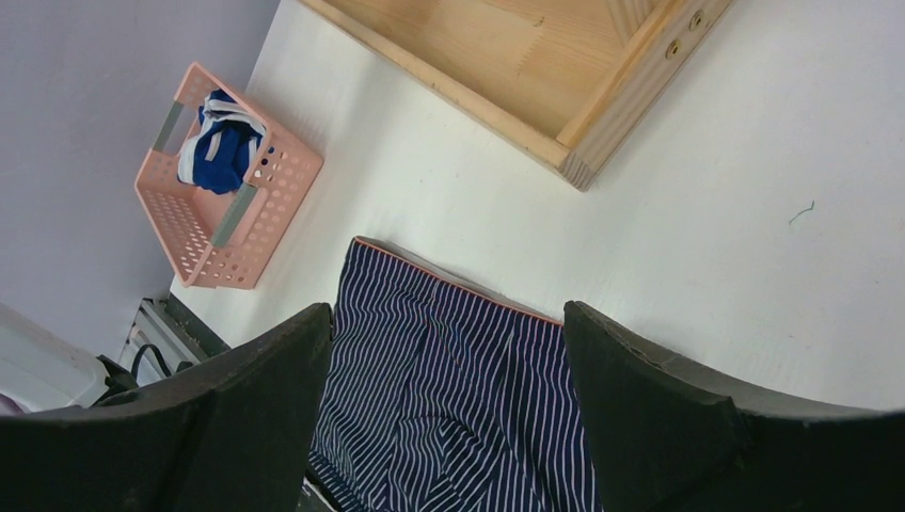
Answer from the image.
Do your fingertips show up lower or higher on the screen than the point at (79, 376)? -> Higher.
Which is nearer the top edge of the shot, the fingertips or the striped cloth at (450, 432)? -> The fingertips.
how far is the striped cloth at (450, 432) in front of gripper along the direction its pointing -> 0.038 m.
